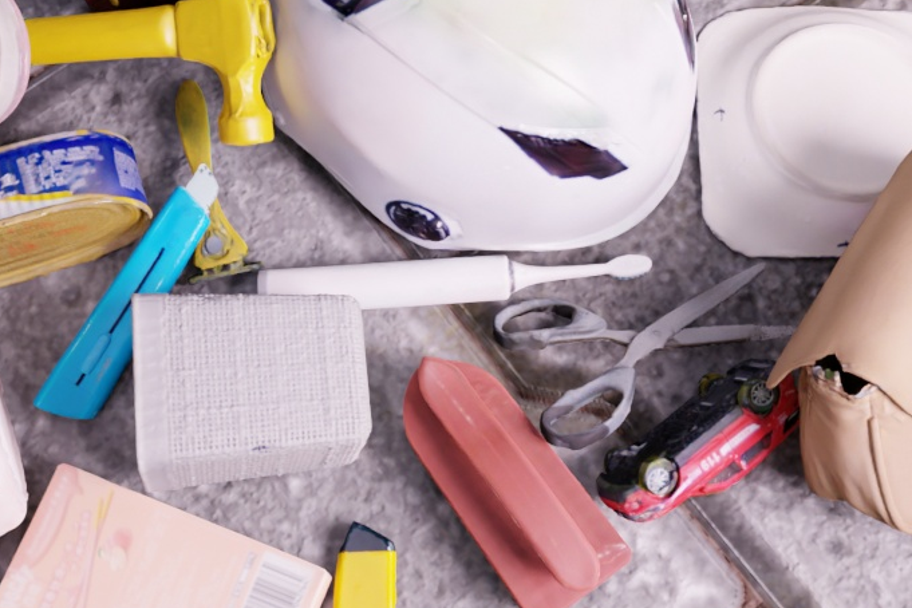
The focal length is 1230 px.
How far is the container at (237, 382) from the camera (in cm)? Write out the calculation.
Opposite edges: (134, 393), (369, 393)
Real span parallel to the image plane ~ 12.2 cm
Span in the image = 369 - 134 = 235 px
Depth = focal length * real span / span in the image = 1230 * 12.2 / 235 = 63.9 cm
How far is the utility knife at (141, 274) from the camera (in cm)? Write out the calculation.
Opposite edges: (216, 180), (59, 415)
Real span parallel to the image plane ~ 15.7 cm
Span in the image = sqrt((216 - 59)**2 + (415 - 180)**2) = 283 px
Depth = focal length * real span / span in the image = 1230 * 15.7 / 283 = 68.2 cm
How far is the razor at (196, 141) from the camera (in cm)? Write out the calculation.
Opposite edges: (195, 81), (208, 278)
Real span parallel to the image plane ~ 11.5 cm
Span in the image = sqrt((208 - 195)**2 + (278 - 81)**2) = 197 px
Depth = focal length * real span / span in the image = 1230 * 11.5 / 197 = 71.8 cm
